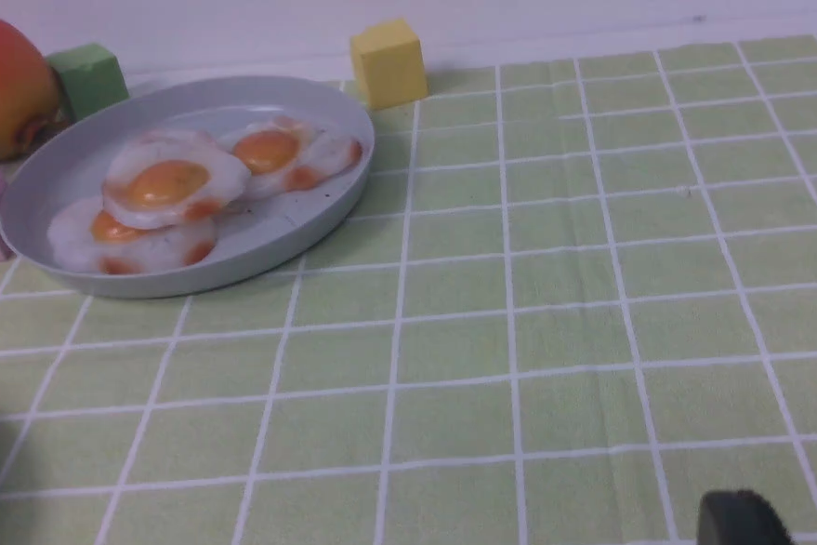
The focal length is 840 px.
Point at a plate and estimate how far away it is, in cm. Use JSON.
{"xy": [215, 105], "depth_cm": 49.6}
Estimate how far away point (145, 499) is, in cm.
29.8
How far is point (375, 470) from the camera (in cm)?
29.9
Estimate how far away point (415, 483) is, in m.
0.29
